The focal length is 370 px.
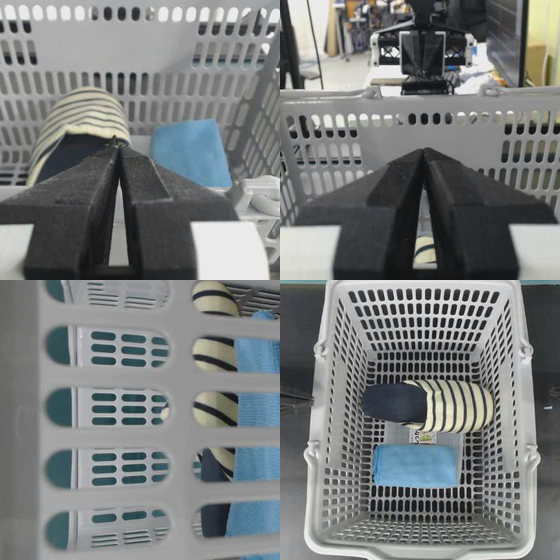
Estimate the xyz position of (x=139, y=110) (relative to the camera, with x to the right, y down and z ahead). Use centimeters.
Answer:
(0.0, -4.2, 53.4)

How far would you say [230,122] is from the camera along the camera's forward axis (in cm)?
56.1

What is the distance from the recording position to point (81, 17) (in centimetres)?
44.0

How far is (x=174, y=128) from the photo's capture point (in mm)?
455

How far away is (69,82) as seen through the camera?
494 mm

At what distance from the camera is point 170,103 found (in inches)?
20.65

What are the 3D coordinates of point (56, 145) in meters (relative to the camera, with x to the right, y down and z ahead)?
(-0.088, 0.005, 0.391)

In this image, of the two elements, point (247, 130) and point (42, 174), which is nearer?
point (42, 174)

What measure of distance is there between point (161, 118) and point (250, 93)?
13.0 centimetres

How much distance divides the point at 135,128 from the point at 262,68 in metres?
0.192

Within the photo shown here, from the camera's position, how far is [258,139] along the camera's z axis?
51.7cm

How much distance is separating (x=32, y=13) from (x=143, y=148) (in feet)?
0.682

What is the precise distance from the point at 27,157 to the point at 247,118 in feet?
1.109

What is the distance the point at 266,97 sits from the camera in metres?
0.497

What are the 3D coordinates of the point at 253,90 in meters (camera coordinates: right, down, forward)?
(0.159, -0.070, 0.525)

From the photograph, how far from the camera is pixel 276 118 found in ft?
1.515

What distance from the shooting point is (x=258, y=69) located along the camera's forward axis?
0.502 m

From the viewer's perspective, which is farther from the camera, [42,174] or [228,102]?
[228,102]

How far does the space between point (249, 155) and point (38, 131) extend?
313 millimetres

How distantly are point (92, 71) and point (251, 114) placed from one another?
9.21 inches
